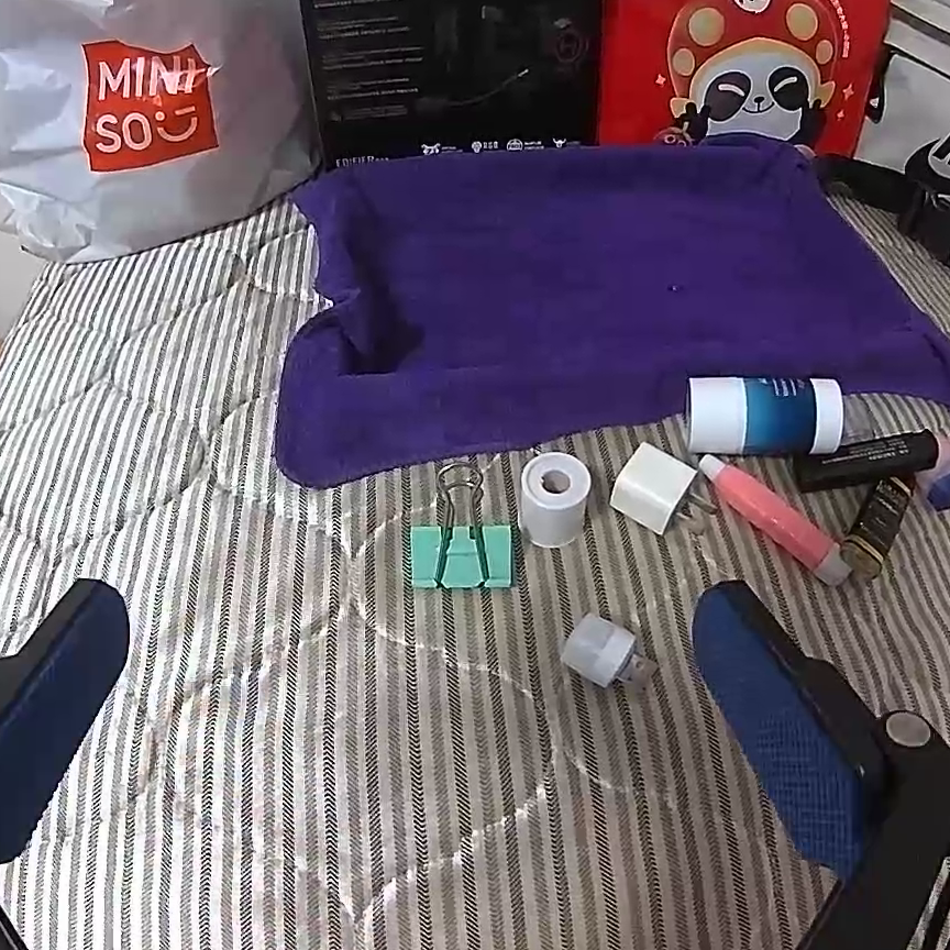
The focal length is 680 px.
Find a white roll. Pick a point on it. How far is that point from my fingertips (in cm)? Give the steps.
Where the fingertips would meet: at (408, 565), depth ≈ 13.1 cm
White roll: at (554, 495), depth ≈ 26.4 cm
Ahead = object depth - fingertip depth = 26.4 - 13.1 = 13.3 cm
Right of the fingertips ≈ 5.8 cm
Down from the fingertips ≈ 0.7 cm
Total distance = √(ahead² + right² + down²) = √(13.3² + 5.8² + 0.7²) = 14.5 cm
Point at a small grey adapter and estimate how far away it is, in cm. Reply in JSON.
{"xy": [600, 652], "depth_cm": 22.4}
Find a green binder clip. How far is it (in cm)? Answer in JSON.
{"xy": [461, 553], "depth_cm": 27.6}
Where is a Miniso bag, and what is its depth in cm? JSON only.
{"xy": [128, 69], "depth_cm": 35.2}
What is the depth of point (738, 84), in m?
0.41
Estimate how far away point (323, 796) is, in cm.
21.3
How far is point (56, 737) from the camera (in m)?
0.08
